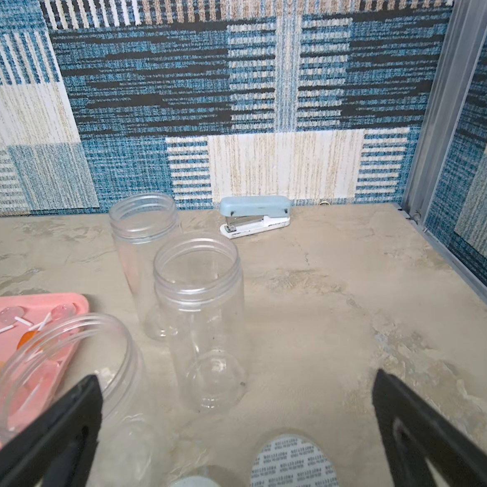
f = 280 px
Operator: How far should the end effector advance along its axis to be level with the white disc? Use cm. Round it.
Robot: 3 cm
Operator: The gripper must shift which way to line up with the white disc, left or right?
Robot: Right
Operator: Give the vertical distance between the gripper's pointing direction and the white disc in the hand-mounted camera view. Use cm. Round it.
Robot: Down 11 cm
